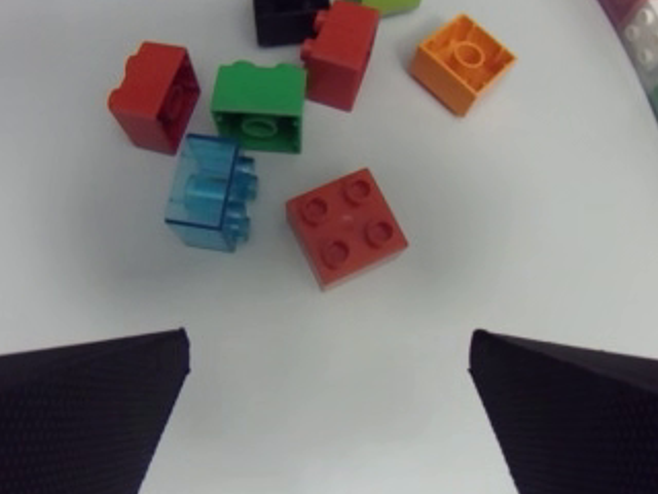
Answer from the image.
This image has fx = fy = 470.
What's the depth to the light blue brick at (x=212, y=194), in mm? About 144 millimeters from the camera.
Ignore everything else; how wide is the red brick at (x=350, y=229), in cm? roughly 3.2 centimeters
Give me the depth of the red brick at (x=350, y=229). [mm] 156 millimeters from the camera.
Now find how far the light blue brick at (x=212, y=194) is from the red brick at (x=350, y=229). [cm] Approximately 4.7 centimeters.
